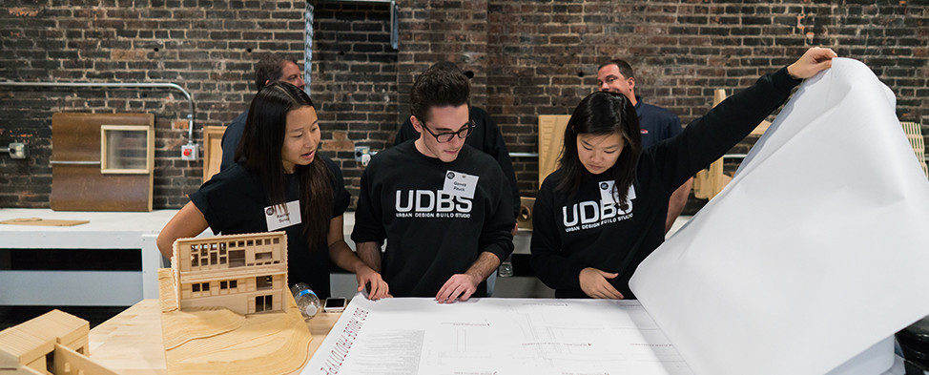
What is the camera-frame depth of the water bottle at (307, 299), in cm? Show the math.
Opposite edges: (295, 283), (314, 316)
Physical span parallel to the image plane ≈ 9.9 cm
Apparent span = √((314 − 295)² + (316 − 283)²) = 38 px
Focal length ≈ 510 px
Distance = focal length × physical span / apparent span = 510 × 9.9 / 38 = 132.9 cm
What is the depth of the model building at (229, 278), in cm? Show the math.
Opposite edges: (172, 271), (288, 271)
Physical span parallel to the image plane ≈ 26.2 cm
Apparent span = 288 − 172 = 116 px
Distance = focal length × physical span / apparent span = 510 × 26.2 / 116 = 115.2 cm
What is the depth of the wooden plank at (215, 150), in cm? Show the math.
Opposite edges: (207, 125), (206, 181)
Physical span parallel to the image plane ≈ 38.6 cm
Apparent span = √((207 − 206)² + (181 − 125)²) = 56 px
Distance = focal length × physical span / apparent span = 510 × 38.6 / 56 = 351.5 cm
